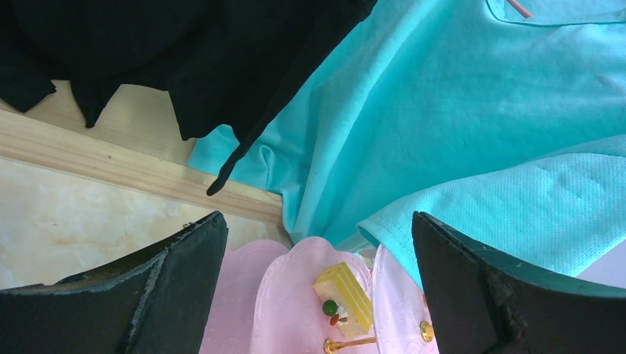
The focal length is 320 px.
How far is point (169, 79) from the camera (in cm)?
28.0
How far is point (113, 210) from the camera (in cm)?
32.1
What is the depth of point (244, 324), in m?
0.350
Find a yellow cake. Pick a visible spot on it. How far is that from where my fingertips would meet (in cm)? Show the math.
Where the fingertips would meet: pixel (318, 218), depth ≈ 14.9 cm
Yellow cake: pixel (337, 287), depth ≈ 30.0 cm
Ahead = object depth − fingertip depth = 30.0 − 14.9 = 15.1 cm
Right of the fingertips ≈ 1.8 cm
Down from the fingertips ≈ 8.5 cm
Total distance = √(ahead² + right² + down²) = √(15.1² + 1.8² + 8.5²) = 17.4 cm
